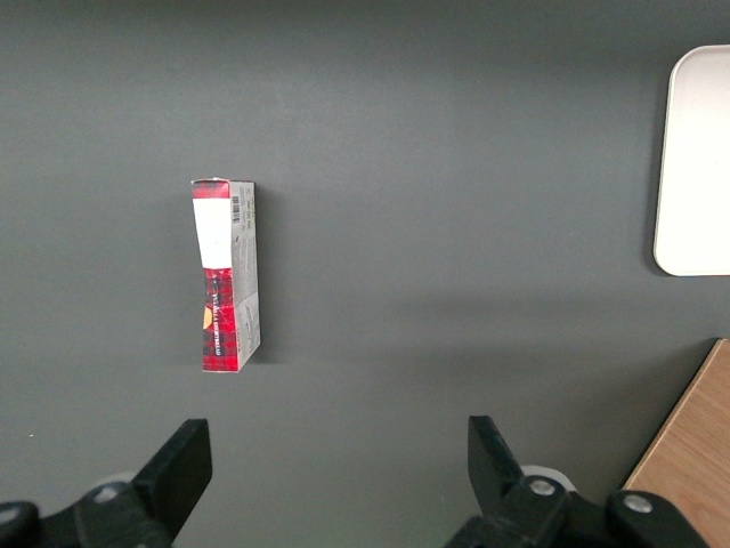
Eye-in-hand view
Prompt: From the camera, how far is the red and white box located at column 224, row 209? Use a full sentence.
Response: The distance from the camera to the red and white box located at column 224, row 209 is 45.0 cm.

